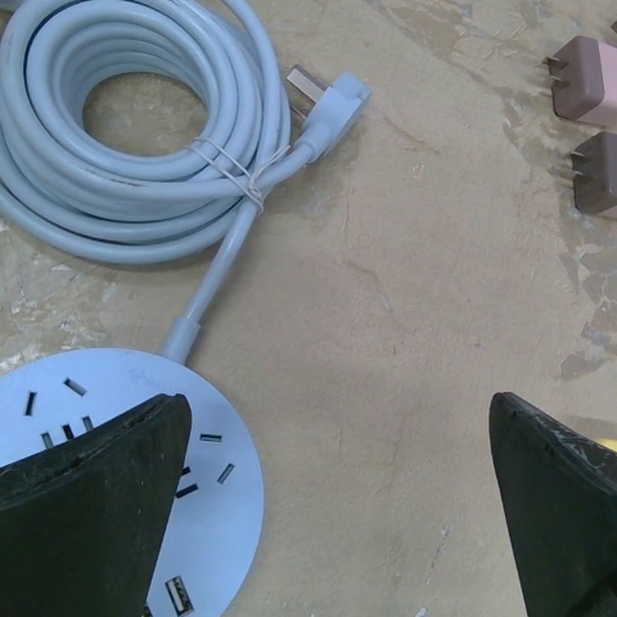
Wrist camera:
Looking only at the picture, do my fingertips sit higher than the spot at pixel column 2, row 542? Yes.
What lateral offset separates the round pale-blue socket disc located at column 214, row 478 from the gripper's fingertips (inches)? Close to 1.8 inches to the left.
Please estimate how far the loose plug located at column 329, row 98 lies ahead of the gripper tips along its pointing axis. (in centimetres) I'd say 14.4 centimetres.
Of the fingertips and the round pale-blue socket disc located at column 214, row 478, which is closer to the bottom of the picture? The round pale-blue socket disc located at column 214, row 478 is closer to the bottom edge than the fingertips.
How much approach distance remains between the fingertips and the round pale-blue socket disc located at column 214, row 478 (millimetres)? About 6 millimetres along the axis.
